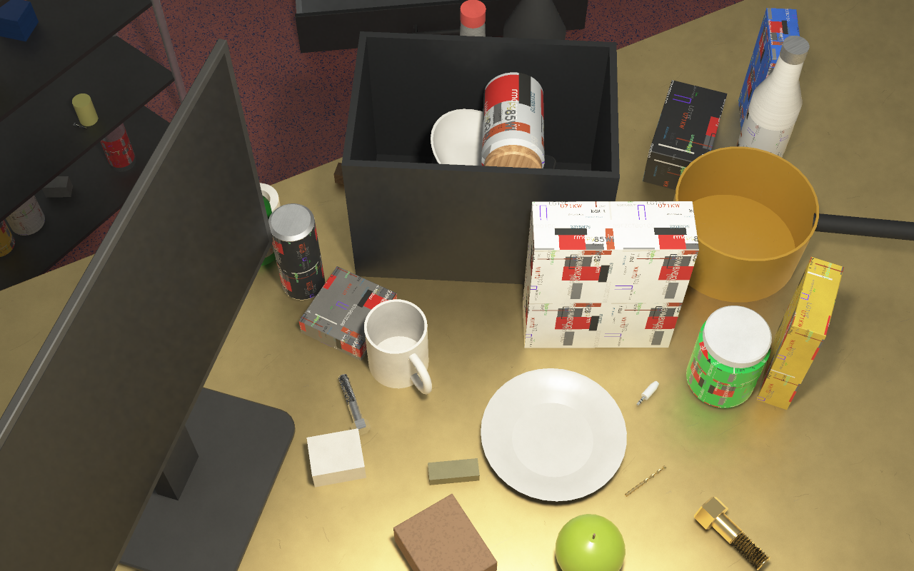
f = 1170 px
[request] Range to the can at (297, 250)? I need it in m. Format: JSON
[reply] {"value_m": 1.34}
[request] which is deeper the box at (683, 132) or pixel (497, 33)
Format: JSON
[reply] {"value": "pixel (497, 33)"}
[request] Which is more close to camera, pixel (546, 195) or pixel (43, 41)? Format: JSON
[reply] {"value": "pixel (546, 195)"}
